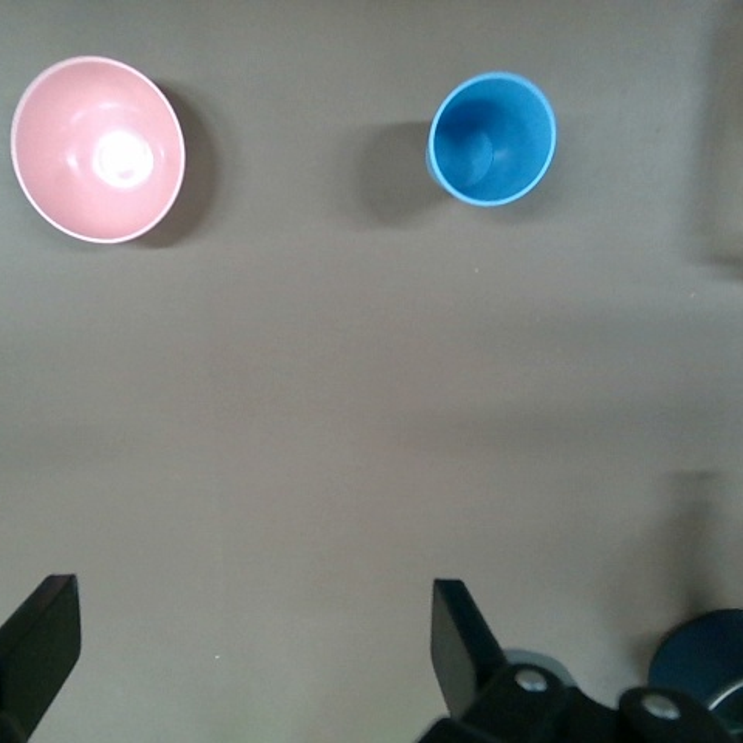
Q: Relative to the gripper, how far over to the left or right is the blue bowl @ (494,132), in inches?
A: right: 6.6 in
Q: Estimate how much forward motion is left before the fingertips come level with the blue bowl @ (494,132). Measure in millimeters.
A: 334 mm
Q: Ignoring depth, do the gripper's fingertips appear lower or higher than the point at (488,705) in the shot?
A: higher
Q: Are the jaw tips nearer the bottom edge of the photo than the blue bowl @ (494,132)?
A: yes
